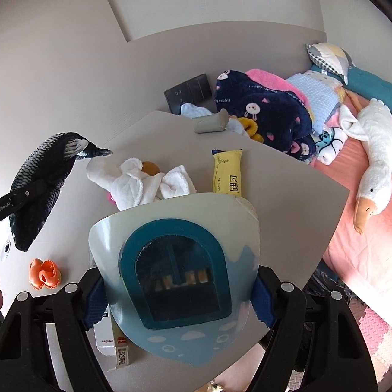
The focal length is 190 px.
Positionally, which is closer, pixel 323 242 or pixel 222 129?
pixel 323 242

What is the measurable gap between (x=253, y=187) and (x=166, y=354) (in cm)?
21.7

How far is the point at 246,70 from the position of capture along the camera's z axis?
63.2 cm

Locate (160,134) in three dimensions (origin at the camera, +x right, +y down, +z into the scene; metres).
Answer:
(-0.075, -0.131, 0.378)

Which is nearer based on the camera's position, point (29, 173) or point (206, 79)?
point (29, 173)

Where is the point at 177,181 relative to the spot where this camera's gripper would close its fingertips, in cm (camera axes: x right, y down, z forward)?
(-1.0, -5.7, 8.2)

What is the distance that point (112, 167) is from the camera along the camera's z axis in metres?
0.229

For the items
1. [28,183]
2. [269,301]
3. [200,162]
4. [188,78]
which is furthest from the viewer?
[188,78]

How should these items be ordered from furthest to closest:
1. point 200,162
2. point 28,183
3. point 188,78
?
point 188,78 → point 200,162 → point 28,183

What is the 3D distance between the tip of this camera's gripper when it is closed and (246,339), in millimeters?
114

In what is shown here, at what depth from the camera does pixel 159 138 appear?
14.56 inches

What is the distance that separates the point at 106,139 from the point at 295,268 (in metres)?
0.479

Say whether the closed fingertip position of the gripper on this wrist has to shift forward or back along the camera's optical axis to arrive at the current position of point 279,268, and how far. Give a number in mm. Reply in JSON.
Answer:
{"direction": "forward", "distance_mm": 44}

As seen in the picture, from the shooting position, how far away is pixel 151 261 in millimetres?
78

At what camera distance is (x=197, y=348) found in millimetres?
79

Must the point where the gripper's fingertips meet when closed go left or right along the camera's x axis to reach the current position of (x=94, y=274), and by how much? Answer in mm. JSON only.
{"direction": "left", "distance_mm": 43}

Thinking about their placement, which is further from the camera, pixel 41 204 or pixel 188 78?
pixel 188 78

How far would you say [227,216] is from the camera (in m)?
0.083

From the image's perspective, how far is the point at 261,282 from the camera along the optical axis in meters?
0.084

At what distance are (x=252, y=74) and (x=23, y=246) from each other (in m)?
0.652

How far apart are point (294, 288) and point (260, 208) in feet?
0.508

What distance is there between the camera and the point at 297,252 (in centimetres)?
17.6

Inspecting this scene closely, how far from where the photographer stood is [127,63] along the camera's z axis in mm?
349

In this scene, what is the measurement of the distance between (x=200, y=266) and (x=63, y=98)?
0.442 meters

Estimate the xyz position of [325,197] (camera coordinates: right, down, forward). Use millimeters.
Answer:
(176, 1, 206)

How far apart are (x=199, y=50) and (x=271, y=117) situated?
0.318 m

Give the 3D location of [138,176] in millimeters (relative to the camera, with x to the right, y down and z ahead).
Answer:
(-66, -22, 203)
